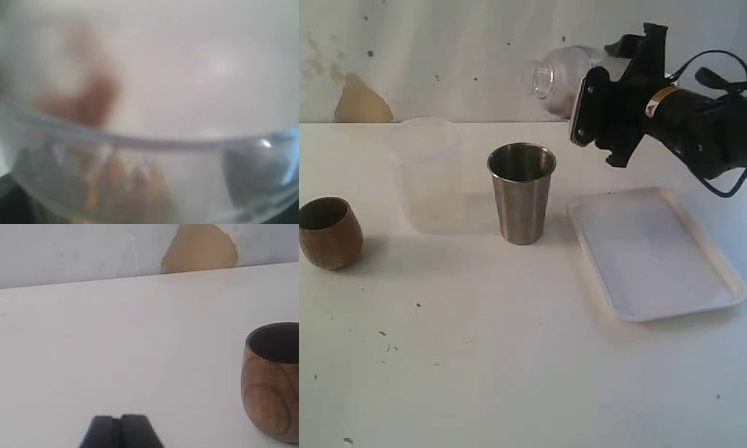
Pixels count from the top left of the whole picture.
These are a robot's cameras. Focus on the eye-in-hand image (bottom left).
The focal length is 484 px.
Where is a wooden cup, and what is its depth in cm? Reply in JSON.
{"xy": [290, 382], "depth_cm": 34.9}
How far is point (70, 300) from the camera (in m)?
0.677
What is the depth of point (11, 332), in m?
0.615
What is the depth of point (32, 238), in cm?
70.5
